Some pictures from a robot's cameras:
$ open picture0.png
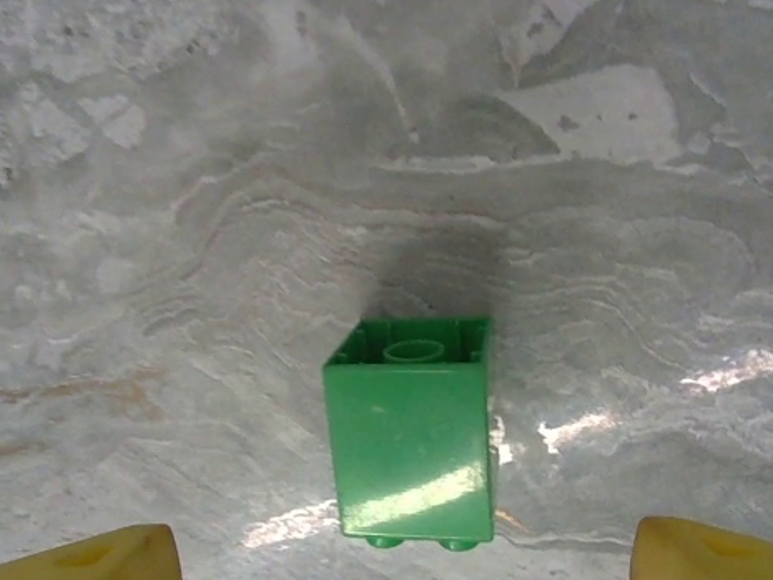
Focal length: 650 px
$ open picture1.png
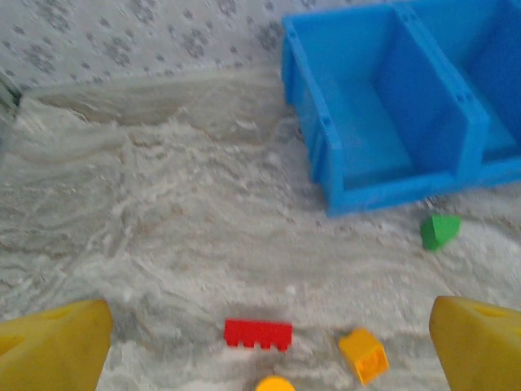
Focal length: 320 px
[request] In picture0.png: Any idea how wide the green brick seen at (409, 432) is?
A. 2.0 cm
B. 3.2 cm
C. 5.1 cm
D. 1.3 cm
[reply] B
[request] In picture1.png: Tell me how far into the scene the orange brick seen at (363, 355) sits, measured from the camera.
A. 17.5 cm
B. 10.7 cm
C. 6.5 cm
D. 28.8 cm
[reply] D
